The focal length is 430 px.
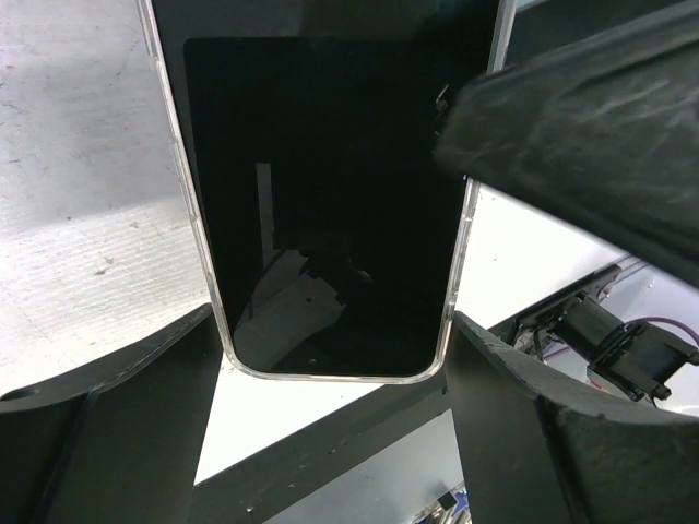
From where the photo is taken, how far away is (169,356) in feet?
0.336

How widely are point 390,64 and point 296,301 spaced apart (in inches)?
2.71

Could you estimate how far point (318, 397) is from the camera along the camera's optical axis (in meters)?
0.341

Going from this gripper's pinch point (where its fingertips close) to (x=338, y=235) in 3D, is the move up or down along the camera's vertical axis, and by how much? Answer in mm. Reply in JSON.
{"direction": "up", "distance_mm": 26}

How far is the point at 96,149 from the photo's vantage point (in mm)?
152

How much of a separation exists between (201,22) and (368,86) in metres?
0.037

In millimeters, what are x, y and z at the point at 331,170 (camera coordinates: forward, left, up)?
(104, 4, 23)

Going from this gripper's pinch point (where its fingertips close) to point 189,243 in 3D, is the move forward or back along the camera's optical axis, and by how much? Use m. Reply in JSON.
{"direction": "forward", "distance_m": 0.045}

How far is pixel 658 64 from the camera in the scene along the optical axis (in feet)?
0.232

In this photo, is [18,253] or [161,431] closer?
[161,431]

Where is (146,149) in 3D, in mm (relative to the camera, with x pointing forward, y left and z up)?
(161, 76, 45)

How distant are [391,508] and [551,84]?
0.711 metres

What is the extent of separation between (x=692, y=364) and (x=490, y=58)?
1.590ft

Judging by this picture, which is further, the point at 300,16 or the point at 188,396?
the point at 188,396

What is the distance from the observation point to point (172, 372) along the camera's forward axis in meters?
0.104

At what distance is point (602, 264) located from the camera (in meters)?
0.528

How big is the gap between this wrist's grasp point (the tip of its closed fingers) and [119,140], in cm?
10.0

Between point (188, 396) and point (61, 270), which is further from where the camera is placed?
point (61, 270)

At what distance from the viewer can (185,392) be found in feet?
0.366

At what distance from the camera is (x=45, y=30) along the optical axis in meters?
0.126

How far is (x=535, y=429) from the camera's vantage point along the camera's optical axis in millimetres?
73

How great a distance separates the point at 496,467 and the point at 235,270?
8.2 centimetres

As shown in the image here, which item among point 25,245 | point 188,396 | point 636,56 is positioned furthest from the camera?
point 25,245

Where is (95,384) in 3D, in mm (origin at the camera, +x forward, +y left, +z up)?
(80, 47, -22)

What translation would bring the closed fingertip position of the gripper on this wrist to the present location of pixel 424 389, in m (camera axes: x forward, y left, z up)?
(0.294, -0.085, -0.109)

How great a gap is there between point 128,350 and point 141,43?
10.4cm

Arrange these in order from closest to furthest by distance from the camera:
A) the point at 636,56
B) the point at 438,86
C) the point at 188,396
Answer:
the point at 636,56 < the point at 438,86 < the point at 188,396
